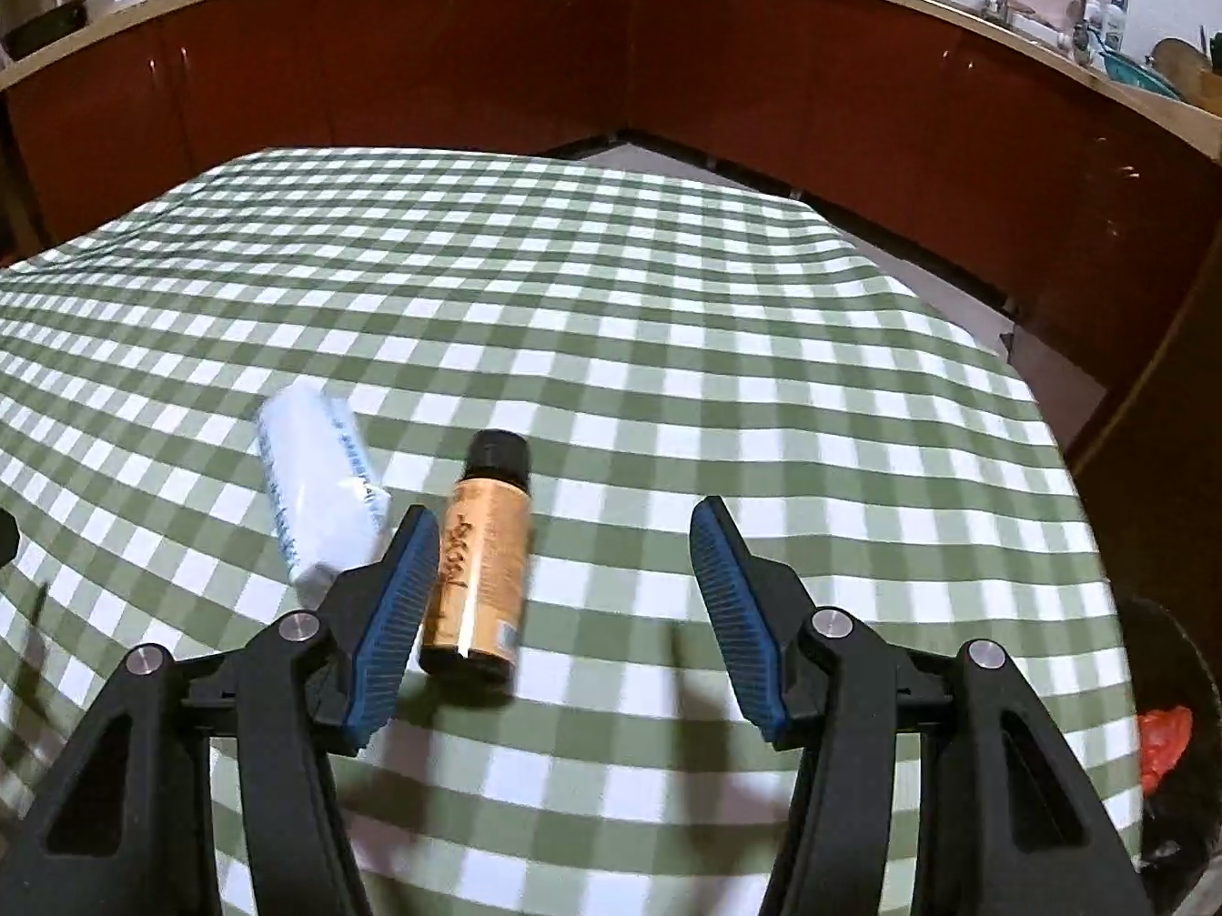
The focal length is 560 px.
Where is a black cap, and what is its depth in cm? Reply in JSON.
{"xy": [497, 455], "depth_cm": 16.0}
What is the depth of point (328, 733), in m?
0.060
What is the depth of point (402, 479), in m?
0.178
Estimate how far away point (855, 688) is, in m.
0.060
